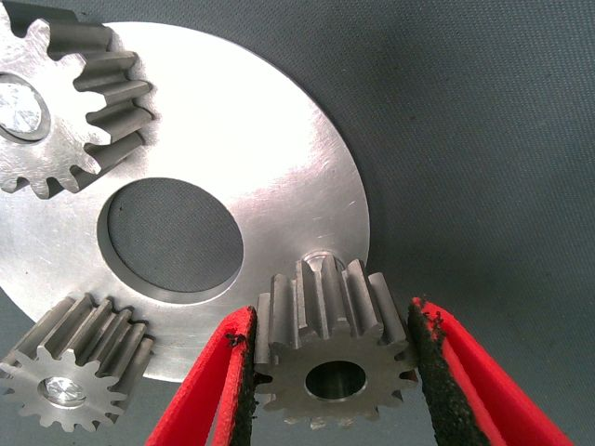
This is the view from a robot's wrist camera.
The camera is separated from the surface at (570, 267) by 13.8 cm.
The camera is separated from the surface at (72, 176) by 8.4 cm.
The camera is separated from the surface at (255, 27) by 9.9 cm.
